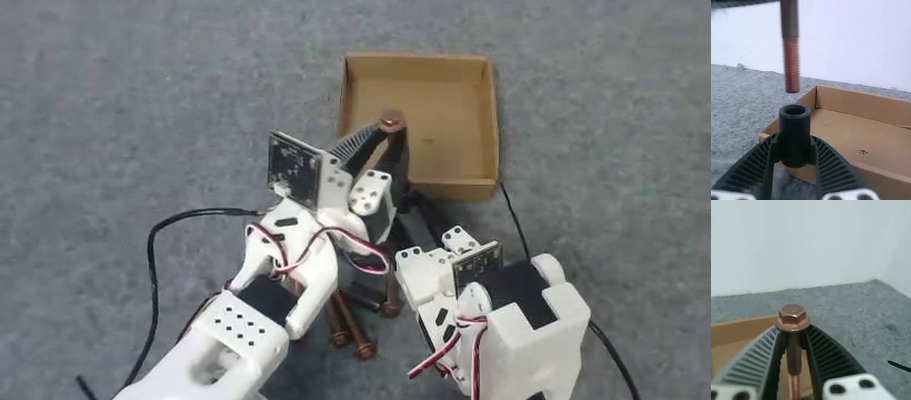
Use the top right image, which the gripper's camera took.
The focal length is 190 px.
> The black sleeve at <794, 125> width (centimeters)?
2.0 cm
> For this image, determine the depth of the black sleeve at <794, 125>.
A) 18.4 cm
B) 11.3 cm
B
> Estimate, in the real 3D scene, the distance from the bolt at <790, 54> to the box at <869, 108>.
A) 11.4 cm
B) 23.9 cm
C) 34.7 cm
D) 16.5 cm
B
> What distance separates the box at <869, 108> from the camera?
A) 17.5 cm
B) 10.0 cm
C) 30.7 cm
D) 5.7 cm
C
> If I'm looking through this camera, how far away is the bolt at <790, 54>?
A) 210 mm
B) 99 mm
B
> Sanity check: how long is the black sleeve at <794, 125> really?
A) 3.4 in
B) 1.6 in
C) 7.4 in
B
